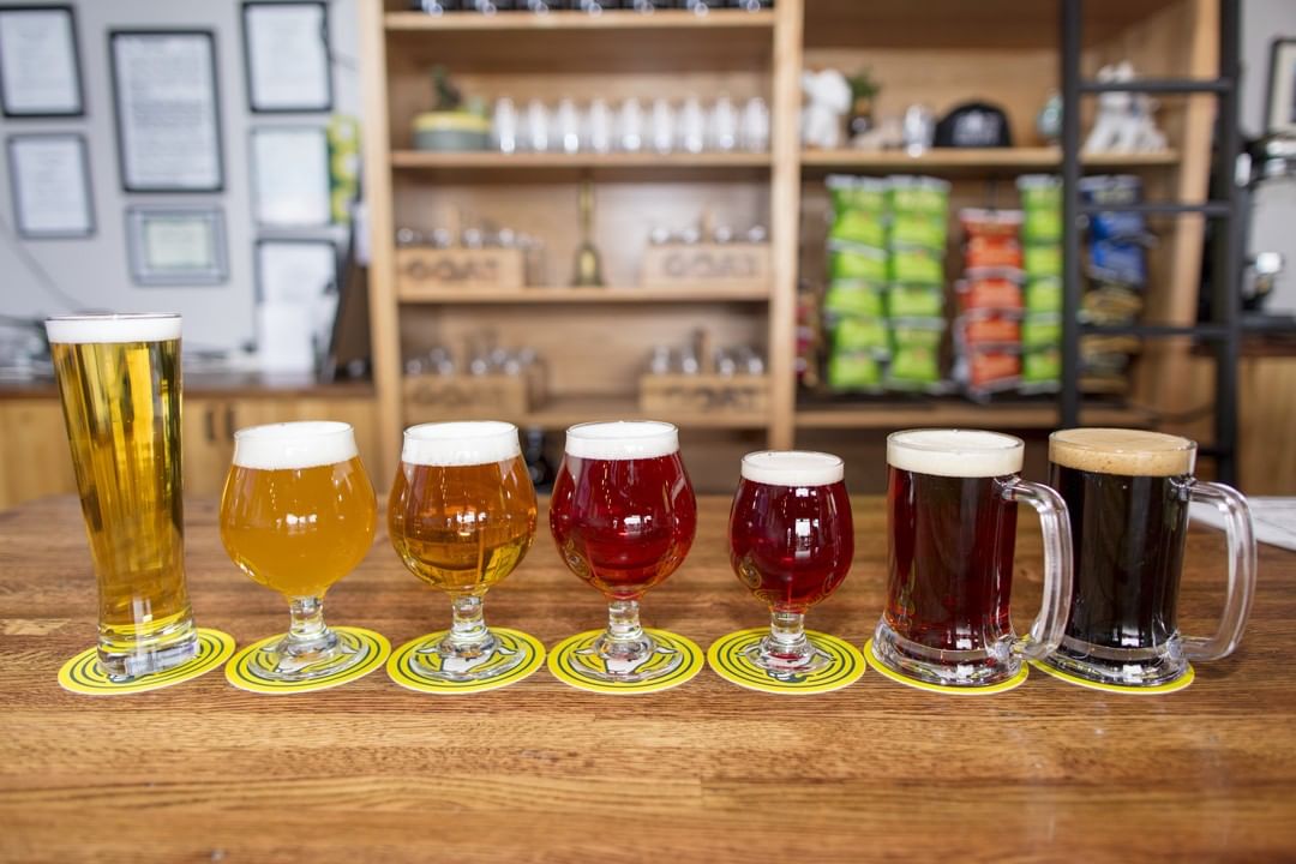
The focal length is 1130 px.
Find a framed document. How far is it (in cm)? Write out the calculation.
Location: (166, 111)
Endpoints: (156, 30), (177, 191)
Size in pixels = sqrt((177 - 156)^2 + (191 - 30)^2) = 162 px
True size ≈ 33.4 cm
Distance = focal length * true size / size in pixels = 1130 * 33.4 / 162 = 233.0 cm
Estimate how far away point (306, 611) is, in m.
0.702
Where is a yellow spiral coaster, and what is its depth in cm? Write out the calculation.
Location: (185, 671)
Endpoints: (59, 683), (233, 652)
Size in pixels = sqrt((233 - 59)^2 + (683 - 652)^2) = 177 px
True size ≈ 10.7 cm
Distance = focal length * true size / size in pixels = 1130 * 10.7 / 177 = 68.3 cm
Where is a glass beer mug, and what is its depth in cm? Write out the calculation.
Location: (965, 558)
Endpoints: (959, 429), (970, 685)
Size in pixels = sqrt((970 - 959)^2 + (685 - 429)^2) = 256 px
True size ≈ 15.1 cm
Distance = focal length * true size / size in pixels = 1130 * 15.1 / 256 = 66.7 cm
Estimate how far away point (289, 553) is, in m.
0.663
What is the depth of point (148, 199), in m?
2.366
